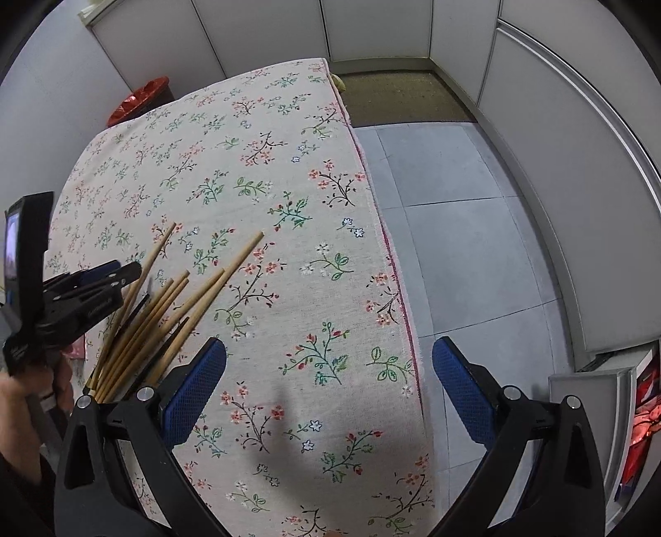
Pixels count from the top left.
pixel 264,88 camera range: 308 mm.
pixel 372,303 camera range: 182 mm.
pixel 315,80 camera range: 298 mm.
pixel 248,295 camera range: 200 mm.
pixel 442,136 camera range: 634 mm.
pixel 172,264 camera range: 225 mm.
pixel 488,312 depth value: 460 mm.
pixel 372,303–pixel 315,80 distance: 328 mm.
